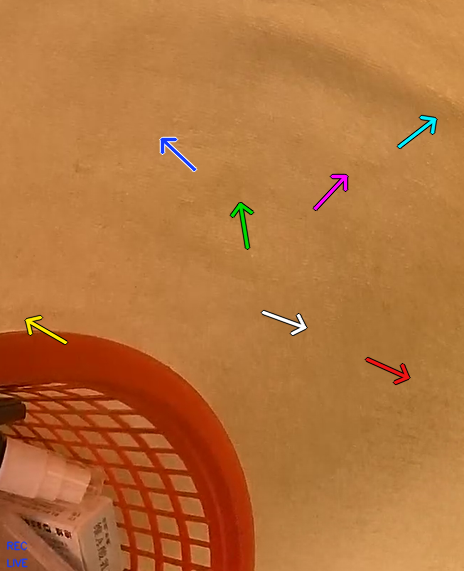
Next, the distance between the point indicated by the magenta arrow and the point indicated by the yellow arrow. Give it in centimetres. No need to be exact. They're about 16 cm apart.
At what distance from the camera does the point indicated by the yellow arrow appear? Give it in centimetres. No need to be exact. Its depth is about 23 cm.
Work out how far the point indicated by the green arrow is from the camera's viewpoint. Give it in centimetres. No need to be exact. Roughly 23 cm.
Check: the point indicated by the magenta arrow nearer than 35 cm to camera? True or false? True.
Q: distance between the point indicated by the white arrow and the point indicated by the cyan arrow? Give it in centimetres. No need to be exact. Roughly 12 cm in a straight line.
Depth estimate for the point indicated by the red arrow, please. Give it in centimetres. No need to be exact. The point indicated by the red arrow sits about 26 cm away.
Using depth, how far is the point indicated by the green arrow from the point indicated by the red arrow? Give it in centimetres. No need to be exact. I'd say 12 cm.
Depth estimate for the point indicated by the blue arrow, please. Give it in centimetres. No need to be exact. The point indicated by the blue arrow sits about 22 cm away.
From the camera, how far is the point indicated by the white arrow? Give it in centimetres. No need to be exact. Looks like 25 cm.
